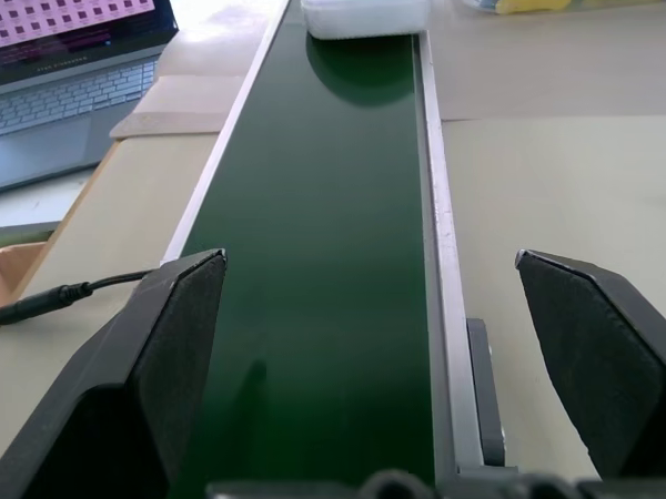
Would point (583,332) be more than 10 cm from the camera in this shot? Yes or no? no
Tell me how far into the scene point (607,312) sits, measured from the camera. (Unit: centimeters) 7.1 cm
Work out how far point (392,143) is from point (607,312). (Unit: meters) 0.117 m
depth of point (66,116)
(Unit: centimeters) 46.9 cm
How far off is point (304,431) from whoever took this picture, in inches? 4.0 in
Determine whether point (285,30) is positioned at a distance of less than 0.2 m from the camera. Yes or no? no
